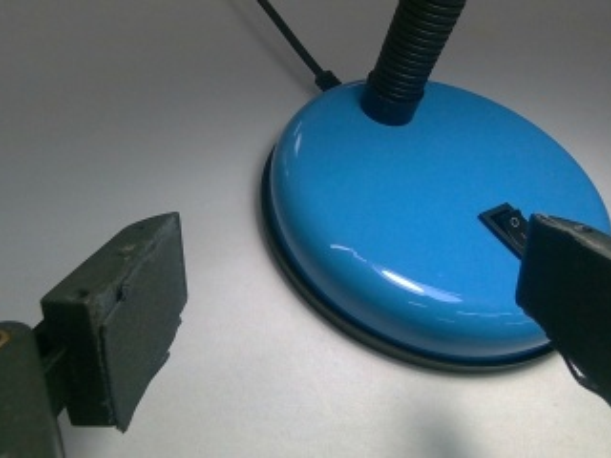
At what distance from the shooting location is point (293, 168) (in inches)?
5.99

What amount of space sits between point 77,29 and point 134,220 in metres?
0.15

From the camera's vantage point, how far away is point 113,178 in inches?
6.63

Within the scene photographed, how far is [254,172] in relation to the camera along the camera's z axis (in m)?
0.18

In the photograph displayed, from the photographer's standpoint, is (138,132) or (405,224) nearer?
(405,224)

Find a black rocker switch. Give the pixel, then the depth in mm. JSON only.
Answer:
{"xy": [506, 222], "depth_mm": 143}

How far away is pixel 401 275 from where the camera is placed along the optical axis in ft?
0.42

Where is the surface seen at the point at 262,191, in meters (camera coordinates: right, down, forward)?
(-0.018, -0.015, 0.170)

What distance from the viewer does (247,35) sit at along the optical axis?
0.26 metres

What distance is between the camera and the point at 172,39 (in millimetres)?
242

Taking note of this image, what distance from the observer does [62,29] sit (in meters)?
0.23

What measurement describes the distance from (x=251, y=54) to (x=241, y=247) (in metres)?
0.14

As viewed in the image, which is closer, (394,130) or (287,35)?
(394,130)

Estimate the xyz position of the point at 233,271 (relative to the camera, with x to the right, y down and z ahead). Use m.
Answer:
(-0.025, 0.015, 0.148)

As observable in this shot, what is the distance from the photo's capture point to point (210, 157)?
0.18m

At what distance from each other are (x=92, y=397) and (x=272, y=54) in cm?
22.3

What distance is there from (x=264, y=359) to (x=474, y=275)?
71mm

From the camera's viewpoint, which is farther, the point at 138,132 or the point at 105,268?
the point at 138,132
